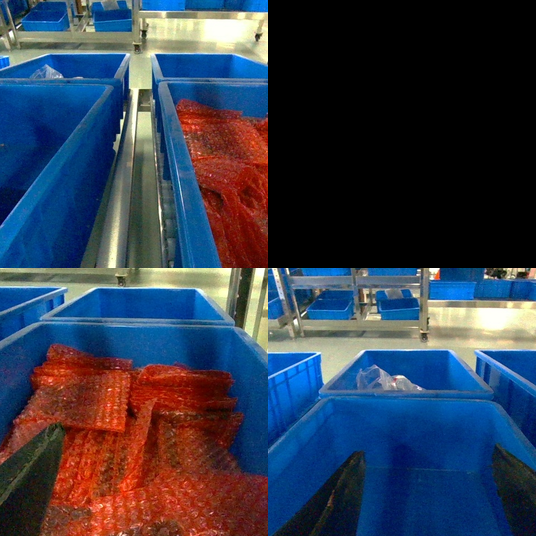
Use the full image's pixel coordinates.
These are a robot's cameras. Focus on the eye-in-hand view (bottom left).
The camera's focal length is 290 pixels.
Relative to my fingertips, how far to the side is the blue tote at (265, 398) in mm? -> Right: 109 millimeters.
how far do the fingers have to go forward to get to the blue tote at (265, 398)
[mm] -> 179 millimeters.
